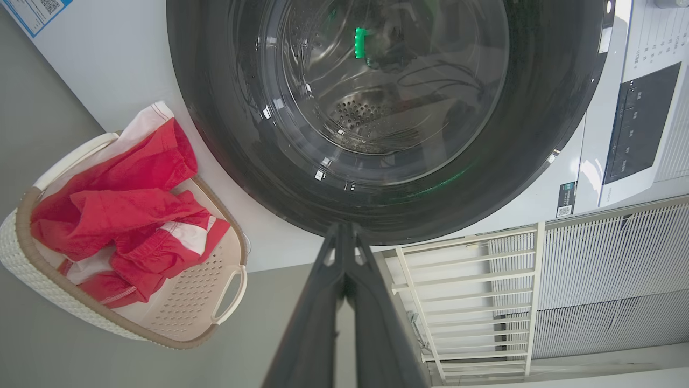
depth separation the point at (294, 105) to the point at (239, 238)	11 cm.
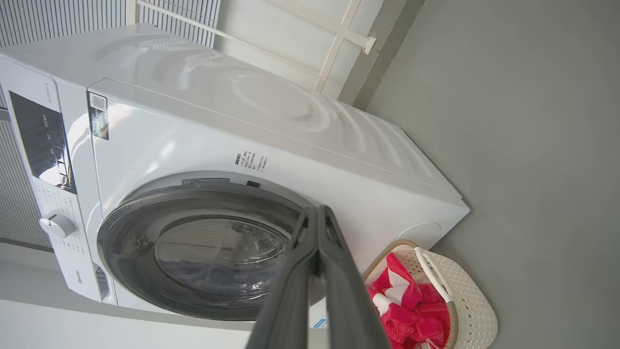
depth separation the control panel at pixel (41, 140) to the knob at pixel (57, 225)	7 cm.
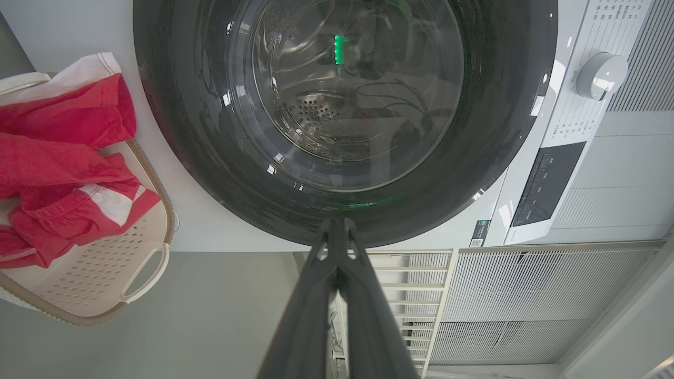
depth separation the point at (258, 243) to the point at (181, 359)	25 cm.
